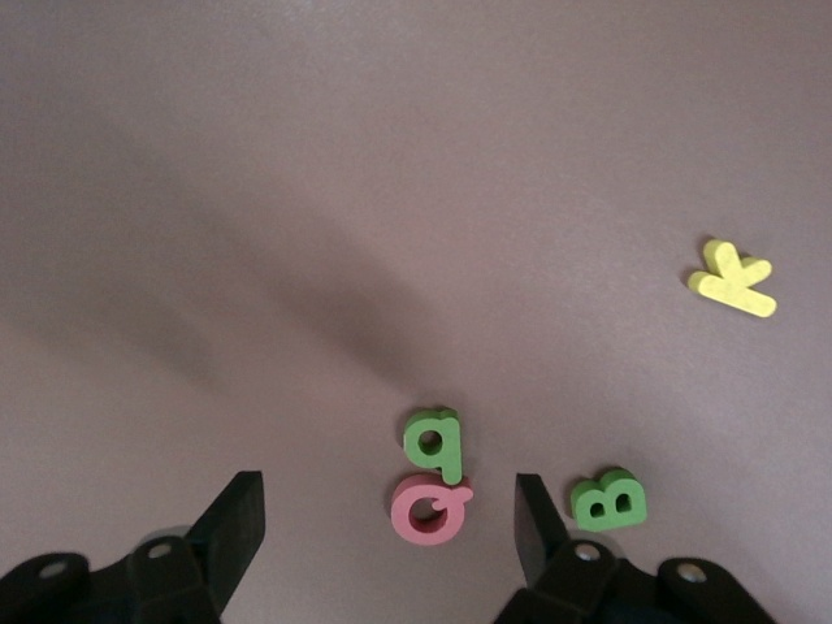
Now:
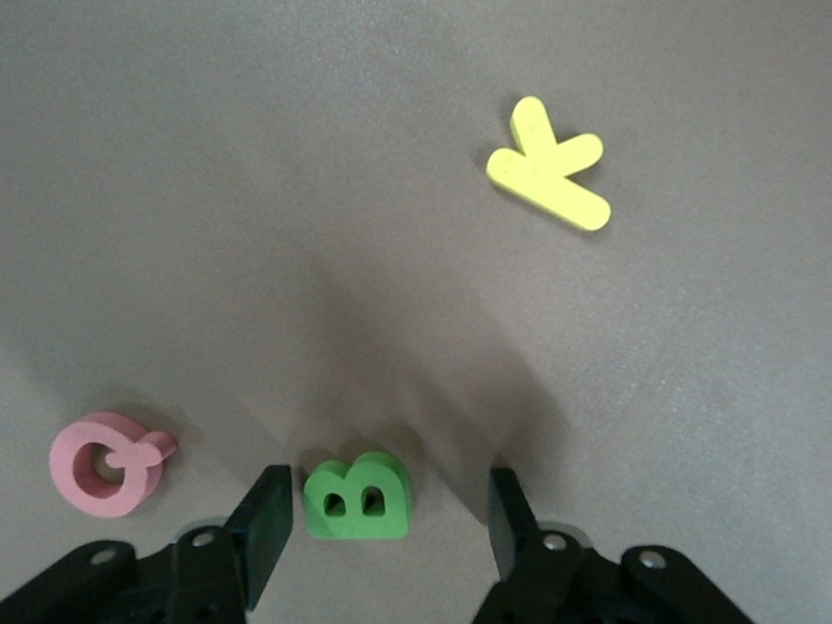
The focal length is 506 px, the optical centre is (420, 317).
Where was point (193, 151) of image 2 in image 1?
[484, 292]
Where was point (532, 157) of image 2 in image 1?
[727, 279]
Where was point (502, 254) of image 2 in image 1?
[698, 333]
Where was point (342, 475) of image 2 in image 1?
[603, 490]
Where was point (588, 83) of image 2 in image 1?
[751, 222]
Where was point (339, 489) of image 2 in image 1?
[601, 499]
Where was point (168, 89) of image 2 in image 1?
[465, 253]
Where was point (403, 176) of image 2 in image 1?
[632, 292]
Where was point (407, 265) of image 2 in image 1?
[636, 348]
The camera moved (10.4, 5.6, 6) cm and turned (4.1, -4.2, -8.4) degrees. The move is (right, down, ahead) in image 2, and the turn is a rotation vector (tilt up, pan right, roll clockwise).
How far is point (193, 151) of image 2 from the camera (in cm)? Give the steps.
Same point in image 1: (484, 292)
Lens distortion: small
With the camera's turn undone = (484, 292) rotated by (-4.1, 4.2, 8.4) degrees = (522, 341)
Shift in x = 522 - 193 = 329 px
Pixels from centre = 522 - 420 = 102 px
Depth = (focal length × move right - pixels from centre × move ahead) / shift = (506 × 10.4 - 102 × 6) / 329 = (5262.4 - 612) / 329 = 4650.4 / 329 = 14.1 cm
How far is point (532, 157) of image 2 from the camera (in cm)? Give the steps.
Same point in image 1: (727, 279)
Lens distortion: small
With the camera's turn undone = (727, 279) rotated by (-4.1, 4.2, 8.4) degrees = (780, 364)
Shift in x = 780 - 532 = 248 px
Pixels from centre = 780 - 420 = 360 px
Depth = (focal length × move right - pixels from centre × move ahead) / shift = (506 × 10.4 - 360 × 6) / 248 = (5262.4 - 2160) / 248 = 3102.4 / 248 = 12.5 cm
